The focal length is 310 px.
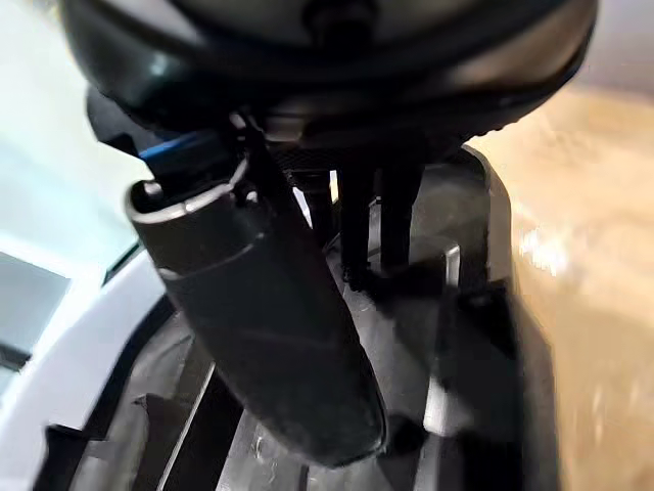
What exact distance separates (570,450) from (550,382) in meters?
0.041

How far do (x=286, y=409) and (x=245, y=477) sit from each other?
0.087m

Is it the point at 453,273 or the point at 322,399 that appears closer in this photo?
the point at 322,399

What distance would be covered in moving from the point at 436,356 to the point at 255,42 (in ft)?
0.324

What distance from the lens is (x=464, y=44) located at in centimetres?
4.4

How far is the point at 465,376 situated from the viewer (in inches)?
3.68

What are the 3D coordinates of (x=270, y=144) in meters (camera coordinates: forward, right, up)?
(0.062, -0.011, 0.022)

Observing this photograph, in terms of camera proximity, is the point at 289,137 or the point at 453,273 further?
the point at 453,273

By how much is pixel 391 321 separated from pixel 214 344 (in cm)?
7.6

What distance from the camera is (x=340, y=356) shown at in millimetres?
70

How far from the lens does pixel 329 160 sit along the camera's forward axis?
0.070 metres

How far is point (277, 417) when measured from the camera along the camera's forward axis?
75 millimetres

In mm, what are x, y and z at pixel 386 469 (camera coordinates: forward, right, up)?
(97, 19, -67)

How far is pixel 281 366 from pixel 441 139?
0.060m

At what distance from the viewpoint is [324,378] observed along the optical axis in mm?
71

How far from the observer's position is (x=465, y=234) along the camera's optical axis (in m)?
0.126

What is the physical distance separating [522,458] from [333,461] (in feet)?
0.161

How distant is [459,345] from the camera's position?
100mm

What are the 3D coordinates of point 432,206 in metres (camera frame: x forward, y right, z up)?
(0.149, 0.052, 0.023)

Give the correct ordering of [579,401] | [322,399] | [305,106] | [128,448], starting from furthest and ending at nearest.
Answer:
[128,448] > [579,401] > [322,399] > [305,106]

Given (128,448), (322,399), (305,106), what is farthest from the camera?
(128,448)

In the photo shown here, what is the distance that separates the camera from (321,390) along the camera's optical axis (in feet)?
0.239

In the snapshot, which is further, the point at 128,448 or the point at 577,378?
the point at 128,448
